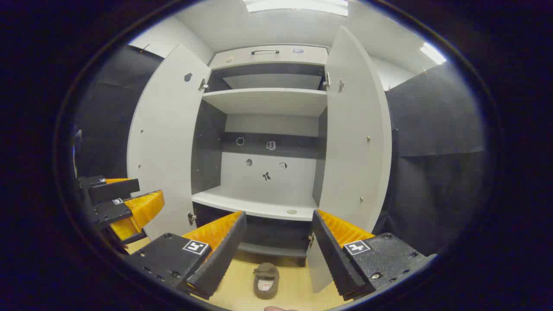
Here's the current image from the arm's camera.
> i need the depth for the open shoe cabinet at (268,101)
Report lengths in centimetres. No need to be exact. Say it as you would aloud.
Fifty-three centimetres
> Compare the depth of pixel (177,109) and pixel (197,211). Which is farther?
Pixel (197,211)
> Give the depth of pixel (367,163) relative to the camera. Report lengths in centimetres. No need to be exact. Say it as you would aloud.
Seventeen centimetres
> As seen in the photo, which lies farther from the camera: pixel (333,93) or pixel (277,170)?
Pixel (277,170)
